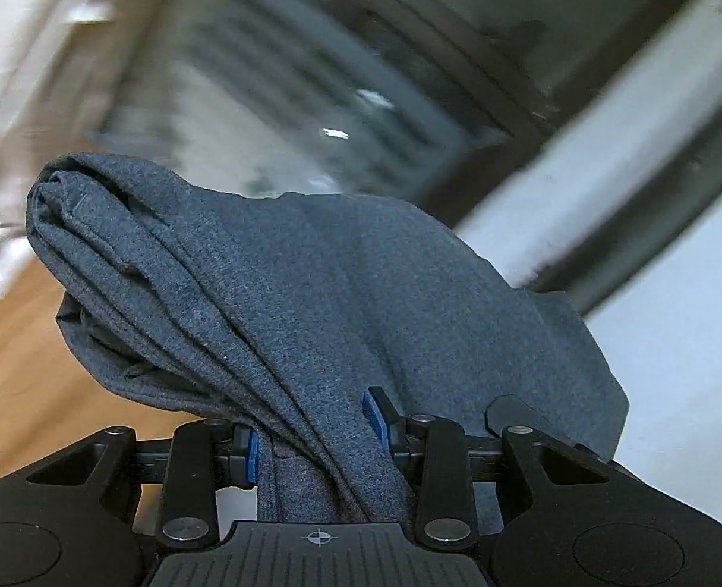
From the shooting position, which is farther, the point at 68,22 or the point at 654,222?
the point at 654,222

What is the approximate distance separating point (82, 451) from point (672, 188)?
1179 mm

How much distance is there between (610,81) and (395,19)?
608mm

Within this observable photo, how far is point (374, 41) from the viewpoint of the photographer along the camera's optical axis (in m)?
1.118

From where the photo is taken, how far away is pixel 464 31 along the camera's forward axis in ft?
3.411

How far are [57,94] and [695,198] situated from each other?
118.7 cm

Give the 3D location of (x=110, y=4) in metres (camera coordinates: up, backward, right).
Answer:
(0.230, -0.257, -0.192)

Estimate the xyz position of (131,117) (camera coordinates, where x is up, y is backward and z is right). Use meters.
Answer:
(0.164, -0.353, -0.210)

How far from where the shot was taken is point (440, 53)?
42.81 inches

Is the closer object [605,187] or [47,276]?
[47,276]

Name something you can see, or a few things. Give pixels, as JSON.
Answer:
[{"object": "folded grey garment", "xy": [300, 297]}]

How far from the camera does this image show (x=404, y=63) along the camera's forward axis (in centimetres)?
113.1

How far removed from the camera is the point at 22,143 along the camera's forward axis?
0.972 feet

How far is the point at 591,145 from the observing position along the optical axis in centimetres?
102.9

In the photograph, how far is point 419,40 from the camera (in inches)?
42.62

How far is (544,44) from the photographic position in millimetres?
989

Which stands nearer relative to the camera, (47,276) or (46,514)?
(46,514)

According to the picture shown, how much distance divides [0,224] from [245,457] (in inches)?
16.65
